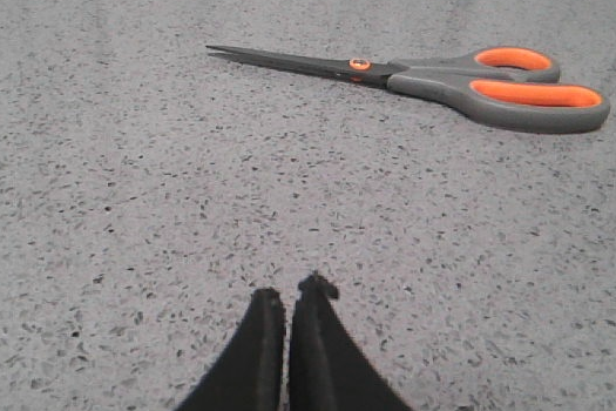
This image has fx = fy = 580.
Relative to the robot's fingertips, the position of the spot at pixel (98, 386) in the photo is lower.
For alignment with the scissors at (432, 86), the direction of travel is right.
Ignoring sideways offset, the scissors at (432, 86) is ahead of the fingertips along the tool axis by 0.181 meters.
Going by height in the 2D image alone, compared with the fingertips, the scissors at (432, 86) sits higher.
